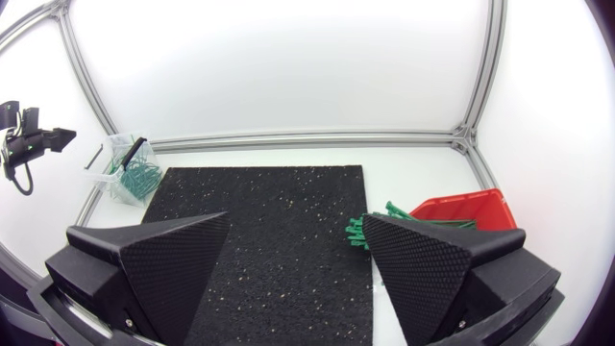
From where the picture was taken, the spot at pixel (205, 172) is about 23.5 inches away.
From where the picture was taken, the spot at pixel (182, 250) is about 2.8 inches away.
From where the picture was taken, the spot at pixel (477, 164) is about 18.4 inches away.
From where the picture was taken, the spot at pixel (338, 182) is about 20.4 inches away.
From where the picture was taken, the spot at pixel (275, 307) is about 13.1 inches away.
From where the picture was taken, the spot at pixel (247, 93) is about 22.5 inches away.
